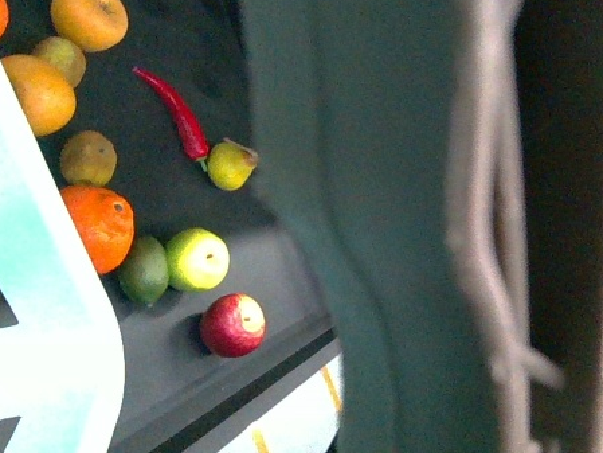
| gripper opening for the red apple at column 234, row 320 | 80 millimetres. |
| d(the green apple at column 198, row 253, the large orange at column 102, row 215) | 142 millimetres. |
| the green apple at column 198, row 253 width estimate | 74 millimetres. |
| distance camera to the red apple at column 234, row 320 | 664 millimetres. |
